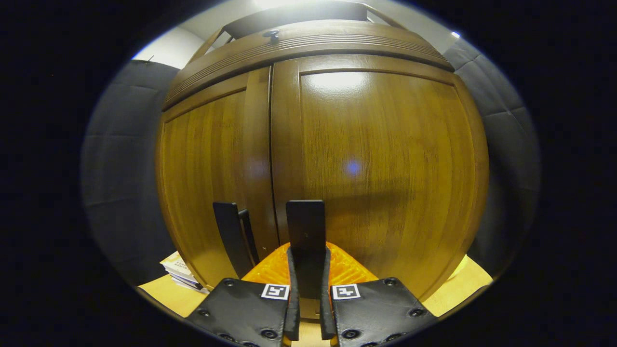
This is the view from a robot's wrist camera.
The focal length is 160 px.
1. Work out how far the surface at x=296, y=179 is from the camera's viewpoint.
15 cm
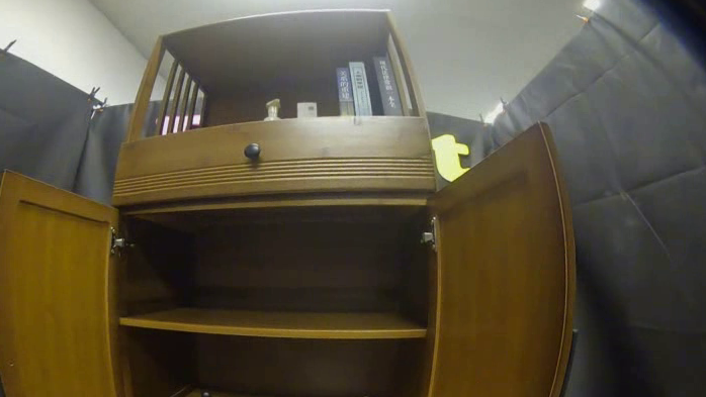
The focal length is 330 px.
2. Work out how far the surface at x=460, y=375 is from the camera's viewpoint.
34 cm
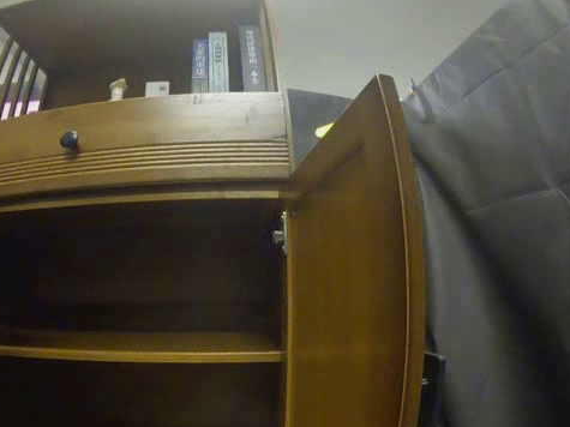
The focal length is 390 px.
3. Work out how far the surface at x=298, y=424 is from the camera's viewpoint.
38 cm
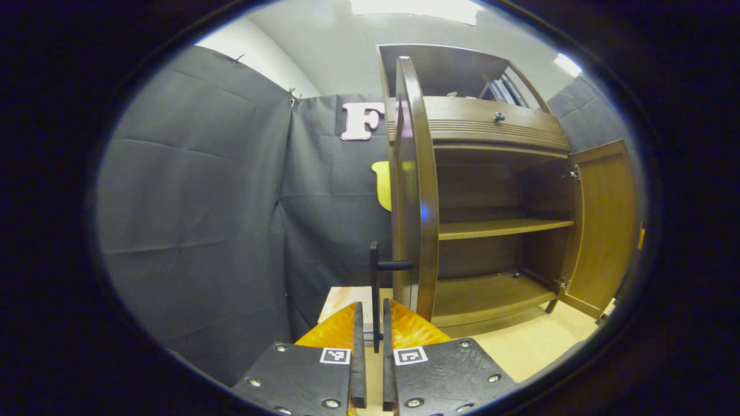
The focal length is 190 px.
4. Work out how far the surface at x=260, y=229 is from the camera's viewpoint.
72 cm
